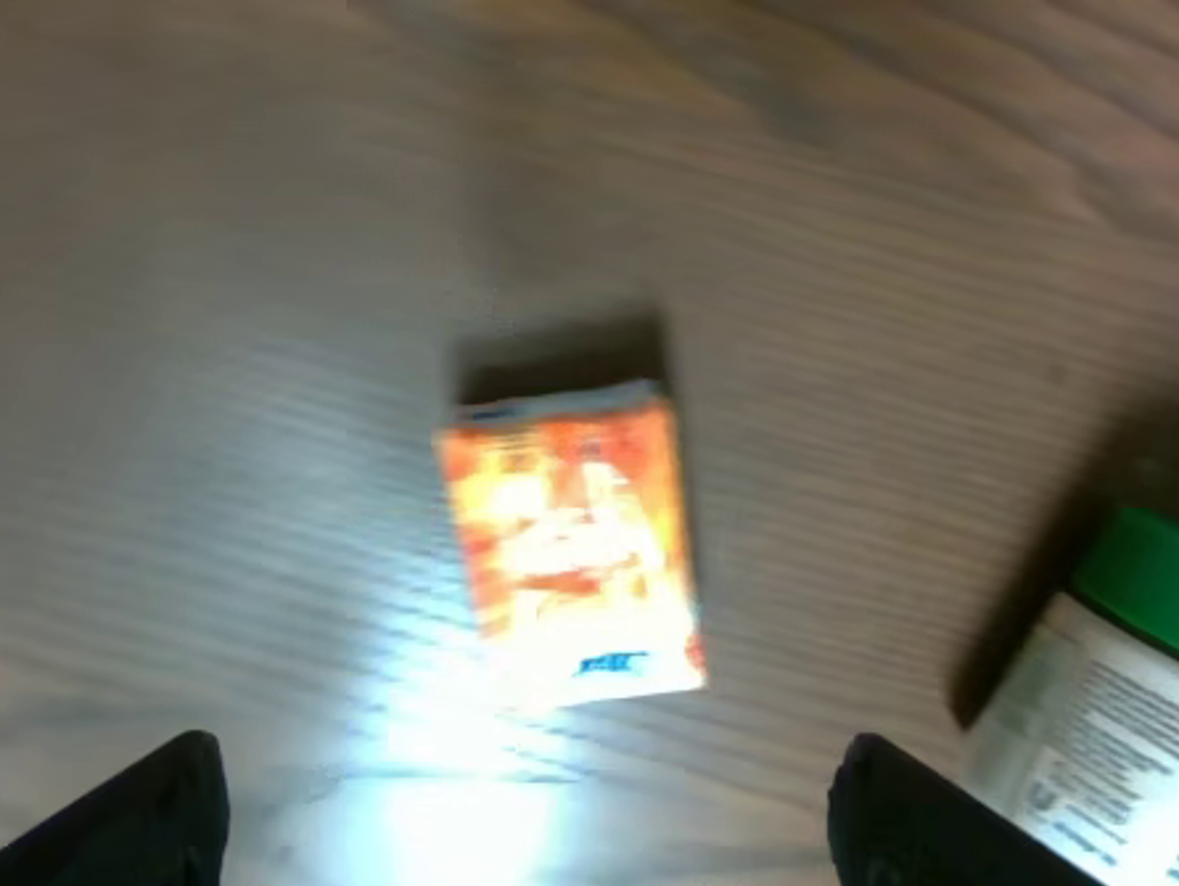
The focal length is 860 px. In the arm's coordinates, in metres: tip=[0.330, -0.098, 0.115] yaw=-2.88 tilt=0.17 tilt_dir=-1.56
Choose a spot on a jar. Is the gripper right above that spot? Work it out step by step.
Jar: pixel (1164, 752)
Where the gripper would land: (498, 495)
Gap right in the picture: about 0.142 m
Gap up in the picture: about -0.048 m
Picture right, in the arm's axes = (cos(yaw), sin(yaw)) = (cos(-2.88), sin(-2.88)) = (-0.966, -0.259)
Picture up, in the arm's axes = (-sin(yaw), cos(yaw)) = (0.259, -0.966)
Move = gap right * picture right + gap up * picture up = 0.142 * (-0.966, -0.259) + (-0.048) * (0.259, -0.966) = (-0.150, 0.010) m
New position = tip + move = (0.330, -0.098) + (-0.150, 0.010) = (0.180, -0.088) m
Distance to move = sqrt((-0.150)^2 + 0.010^2) = 0.150 m
Lined up (within 0.02 m)? 0.150 >= 0.02, so no
